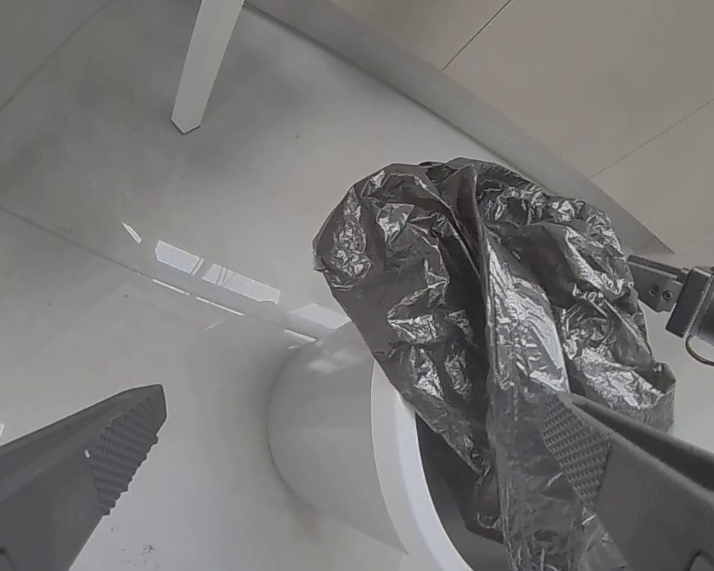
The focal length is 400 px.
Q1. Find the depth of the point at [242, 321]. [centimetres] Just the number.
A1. 39.7

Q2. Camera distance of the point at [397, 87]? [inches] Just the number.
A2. 25.4

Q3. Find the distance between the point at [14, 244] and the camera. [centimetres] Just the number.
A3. 29.2

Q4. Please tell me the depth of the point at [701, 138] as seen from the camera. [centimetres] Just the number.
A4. 54.6

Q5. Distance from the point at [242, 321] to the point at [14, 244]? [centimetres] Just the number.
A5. 23.1

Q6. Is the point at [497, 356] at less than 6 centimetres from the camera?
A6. No.

